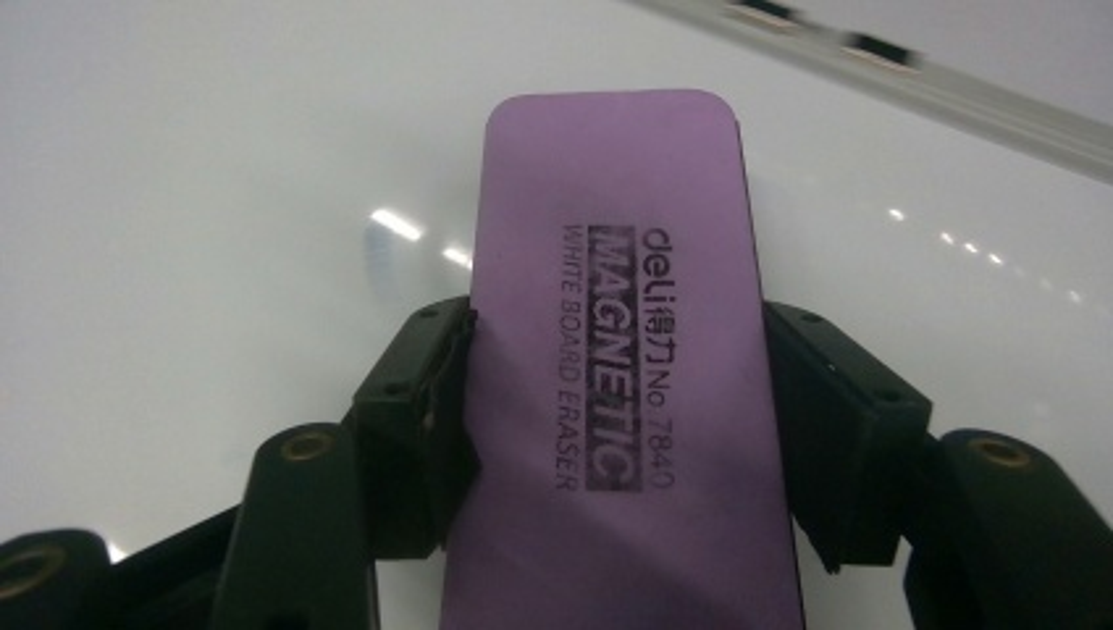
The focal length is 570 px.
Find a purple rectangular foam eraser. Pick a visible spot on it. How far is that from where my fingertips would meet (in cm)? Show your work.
Where the fingertips would meet: at (600, 348), depth: about 11.2 cm
Purple rectangular foam eraser: at (623, 531), depth: about 7.5 cm
Forward = object depth - fingertip depth = 7.5 - 11.2 = -3.7 cm
Right of the fingertips: about 0.0 cm
Down from the fingertips: about 2.2 cm
Total distance = sqrt(forward^2 + right^2 + down^2) = sqrt((-3.7)^2 + 0.0^2 + 2.2^2) = 4.3 cm
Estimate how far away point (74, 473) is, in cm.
11.6
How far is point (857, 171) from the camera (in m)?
0.144
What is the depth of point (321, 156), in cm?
14.6
